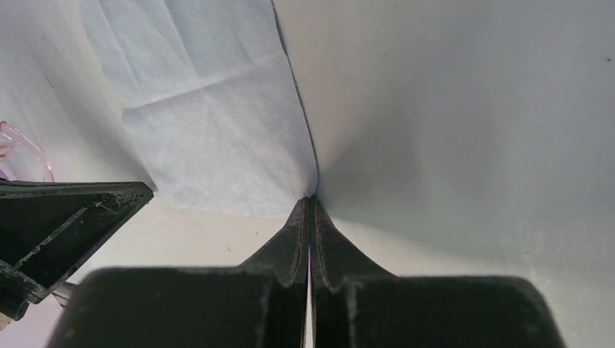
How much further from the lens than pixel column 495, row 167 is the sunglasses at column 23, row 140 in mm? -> Looks like 247 millimeters.
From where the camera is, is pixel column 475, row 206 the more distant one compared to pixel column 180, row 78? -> no
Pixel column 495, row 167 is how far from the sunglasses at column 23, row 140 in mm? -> Just about 438 millimeters.
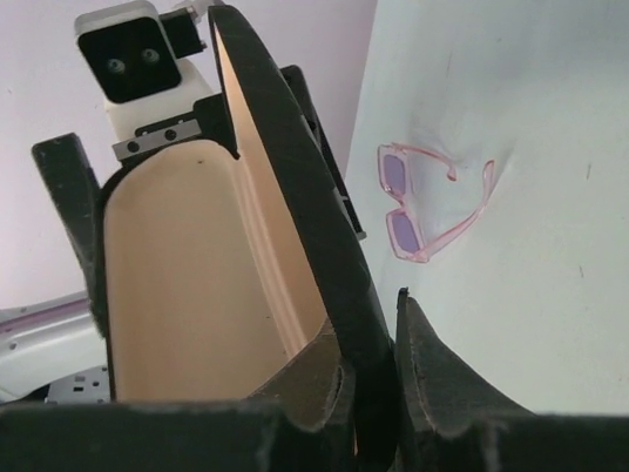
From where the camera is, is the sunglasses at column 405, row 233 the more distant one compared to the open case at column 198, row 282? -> yes
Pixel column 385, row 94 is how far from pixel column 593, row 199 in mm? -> Just about 395 millimeters.
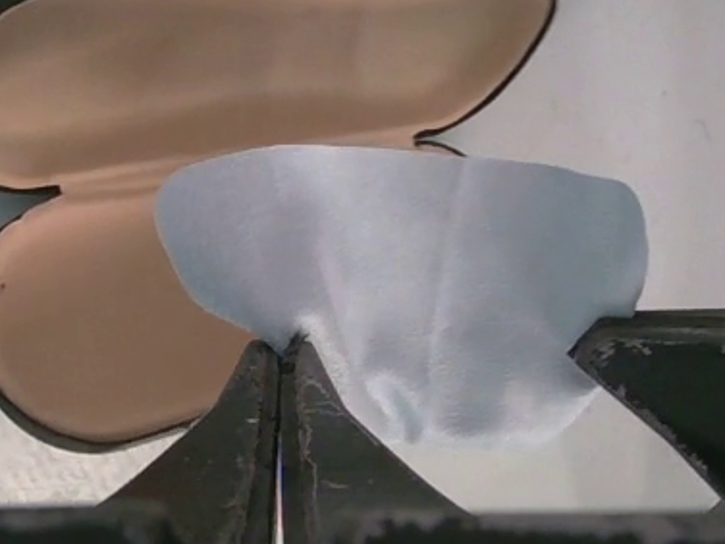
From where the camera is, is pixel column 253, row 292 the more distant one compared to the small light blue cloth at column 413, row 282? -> no
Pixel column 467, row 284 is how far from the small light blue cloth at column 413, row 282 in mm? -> Just about 15 millimeters.
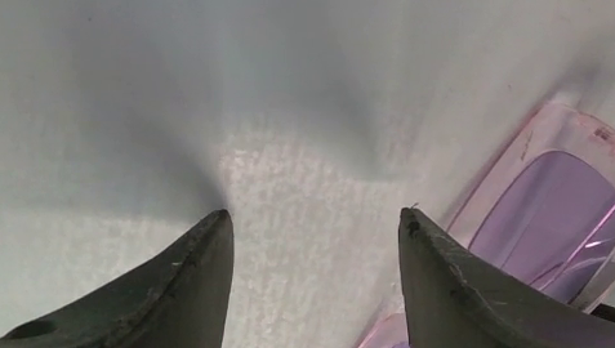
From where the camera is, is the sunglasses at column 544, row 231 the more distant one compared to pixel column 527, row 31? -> yes
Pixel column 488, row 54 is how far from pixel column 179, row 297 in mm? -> Just about 99 millimeters.
